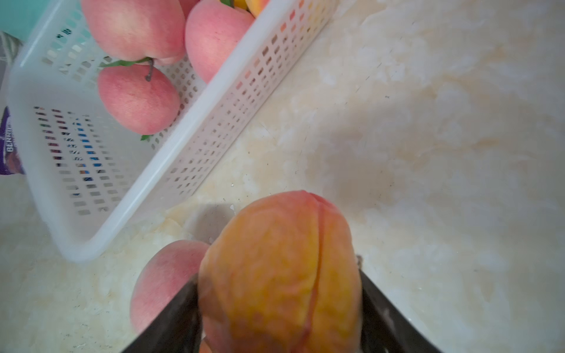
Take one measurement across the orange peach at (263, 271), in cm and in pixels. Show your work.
Physical size: about 6.4 cm
Edge pixels: (199, 271), (358, 271)
Size in the image = 358 - 199 = 159 px
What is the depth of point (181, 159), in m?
0.162
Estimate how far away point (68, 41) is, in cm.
23.5
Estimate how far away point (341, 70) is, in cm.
21.1
